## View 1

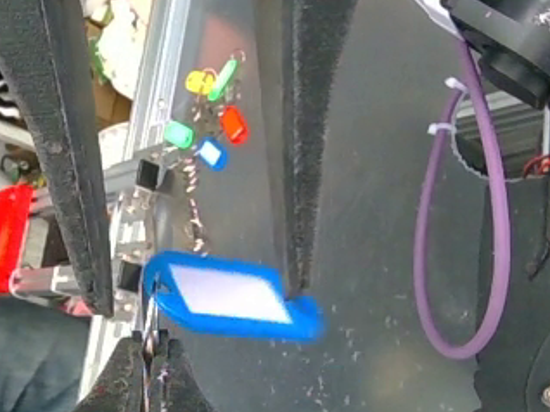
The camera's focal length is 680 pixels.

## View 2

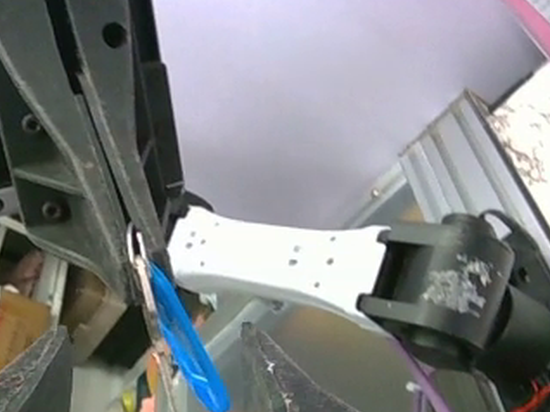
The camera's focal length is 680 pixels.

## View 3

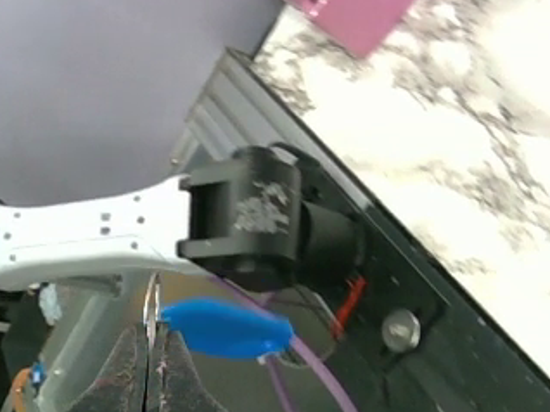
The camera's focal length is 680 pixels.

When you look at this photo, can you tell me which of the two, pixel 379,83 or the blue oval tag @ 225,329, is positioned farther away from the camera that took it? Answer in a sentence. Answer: My answer is pixel 379,83.
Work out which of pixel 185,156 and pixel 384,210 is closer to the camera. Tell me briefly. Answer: Looks like pixel 384,210.
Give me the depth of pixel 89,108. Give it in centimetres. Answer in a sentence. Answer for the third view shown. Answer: Its depth is about 70.2 cm.
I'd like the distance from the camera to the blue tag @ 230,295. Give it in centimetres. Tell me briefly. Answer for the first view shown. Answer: Approximately 14.2 cm.
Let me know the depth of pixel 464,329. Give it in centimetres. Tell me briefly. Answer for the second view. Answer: Around 40.7 cm.
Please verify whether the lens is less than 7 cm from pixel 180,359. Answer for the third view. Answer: no
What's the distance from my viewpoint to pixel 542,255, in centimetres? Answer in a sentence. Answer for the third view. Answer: Its depth is about 43.2 cm.
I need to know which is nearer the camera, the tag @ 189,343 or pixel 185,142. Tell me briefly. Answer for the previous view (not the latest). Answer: Looks like the tag @ 189,343.
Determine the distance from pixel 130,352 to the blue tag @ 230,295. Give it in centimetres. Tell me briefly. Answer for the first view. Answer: Close to 2.6 cm.
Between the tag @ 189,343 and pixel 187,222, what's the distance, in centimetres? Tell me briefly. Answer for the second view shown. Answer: ~37.9 cm
